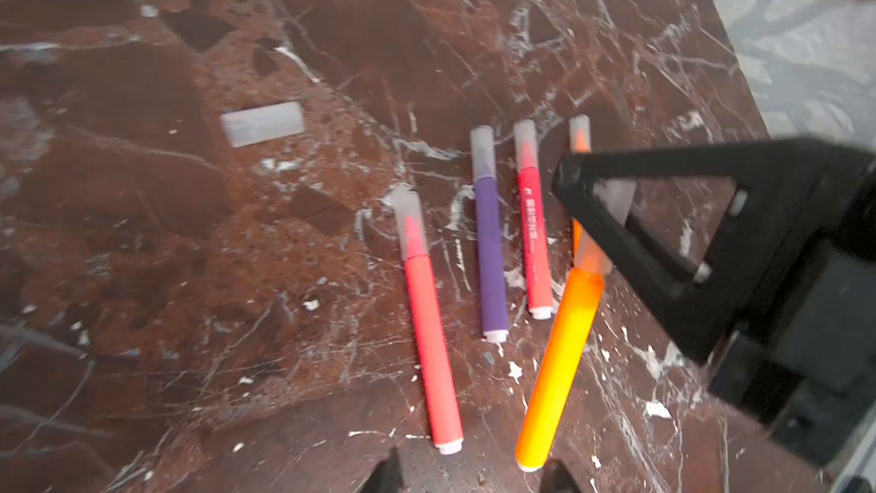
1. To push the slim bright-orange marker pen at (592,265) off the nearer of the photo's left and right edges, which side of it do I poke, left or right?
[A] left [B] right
[A]
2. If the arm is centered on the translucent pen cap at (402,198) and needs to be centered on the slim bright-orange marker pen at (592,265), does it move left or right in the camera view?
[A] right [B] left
[A]
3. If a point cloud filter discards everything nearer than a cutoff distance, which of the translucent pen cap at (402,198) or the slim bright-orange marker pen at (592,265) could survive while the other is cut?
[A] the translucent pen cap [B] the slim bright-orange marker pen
[A]
